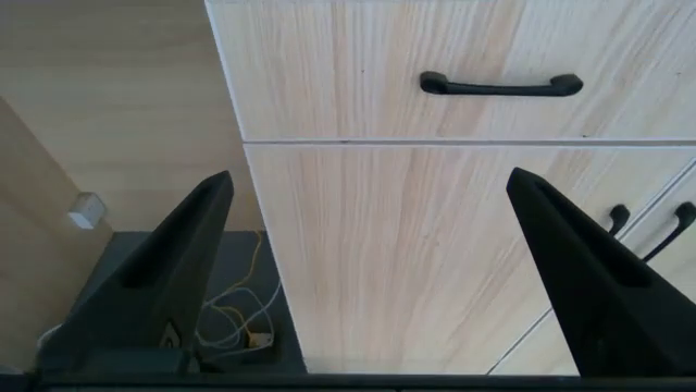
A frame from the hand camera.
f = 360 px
black handle position in the image:
(500, 89)
spatial distance the surface at (451, 228) to the surface at (365, 15):
0.32 meters
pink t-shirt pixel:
no pink t-shirt visible
camera range to the surface at (457, 240):
0.51 meters
